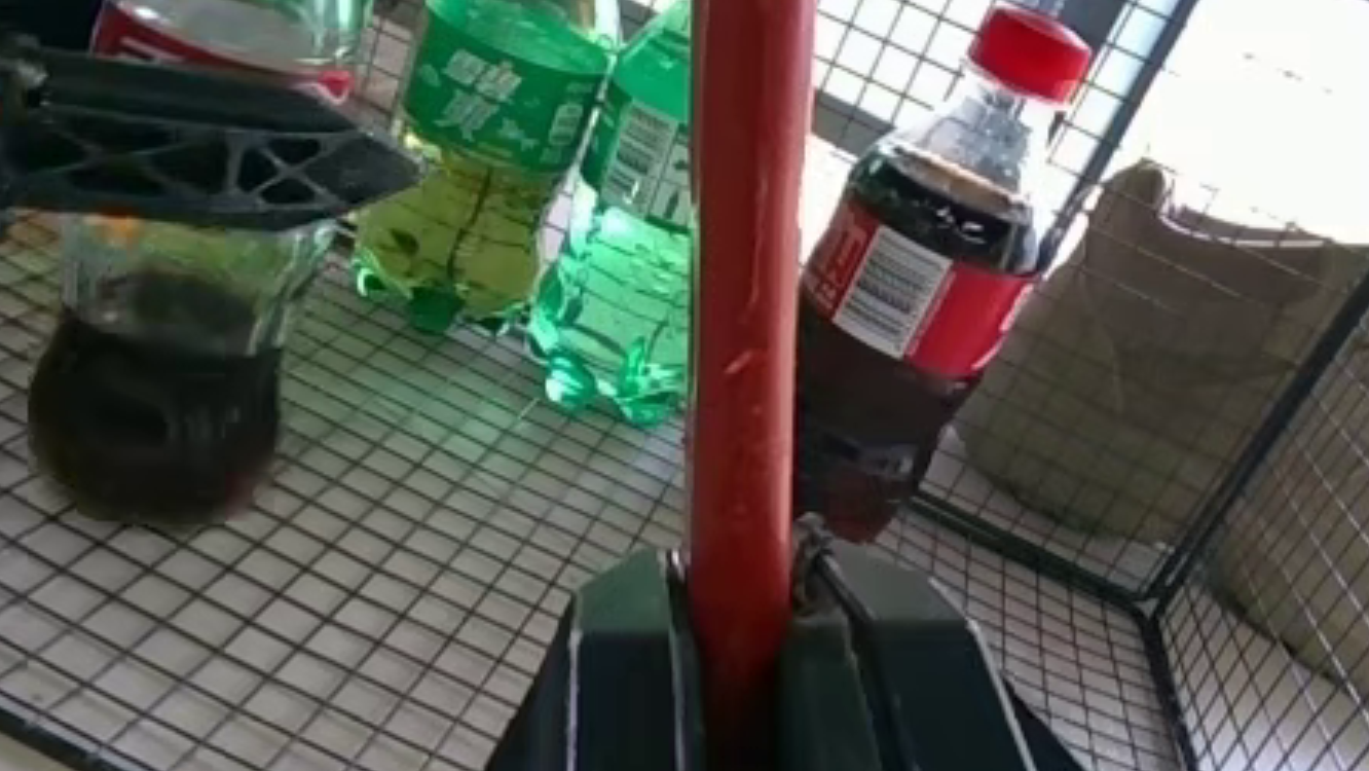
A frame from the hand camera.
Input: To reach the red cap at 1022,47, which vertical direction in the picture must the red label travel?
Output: up
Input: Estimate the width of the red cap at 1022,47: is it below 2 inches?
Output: yes
